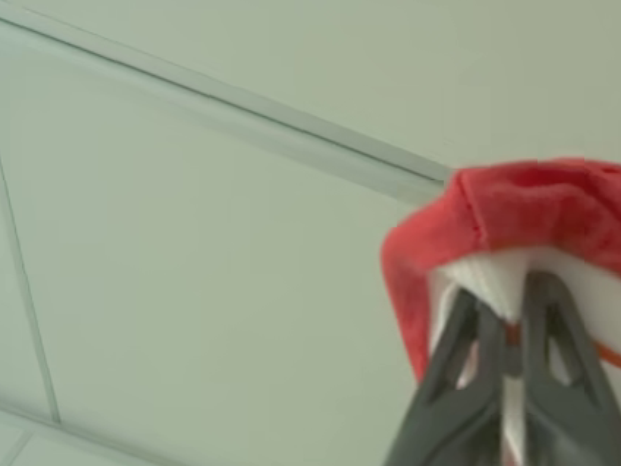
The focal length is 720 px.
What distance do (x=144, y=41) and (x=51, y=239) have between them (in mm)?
339

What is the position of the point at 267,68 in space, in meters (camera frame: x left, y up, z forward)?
(0.039, 0.160, 0.733)

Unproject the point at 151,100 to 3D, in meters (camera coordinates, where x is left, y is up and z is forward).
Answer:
(0.155, 0.135, 0.792)

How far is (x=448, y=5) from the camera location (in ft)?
2.069

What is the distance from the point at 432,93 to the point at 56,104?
40.4 centimetres

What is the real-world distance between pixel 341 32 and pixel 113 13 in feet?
0.740

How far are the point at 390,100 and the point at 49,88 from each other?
14.23 inches

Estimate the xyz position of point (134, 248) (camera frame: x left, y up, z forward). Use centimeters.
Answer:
(20.5, -1.8, 94.8)

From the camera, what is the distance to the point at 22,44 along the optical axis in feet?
2.652

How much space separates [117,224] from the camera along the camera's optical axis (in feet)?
3.059

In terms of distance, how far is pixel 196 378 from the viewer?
42.83 inches

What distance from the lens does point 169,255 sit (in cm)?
93.7

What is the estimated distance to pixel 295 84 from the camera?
734 millimetres

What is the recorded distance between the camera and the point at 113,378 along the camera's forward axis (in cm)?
115.8

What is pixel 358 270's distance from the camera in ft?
2.782

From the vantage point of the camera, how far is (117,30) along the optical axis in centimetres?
76.3
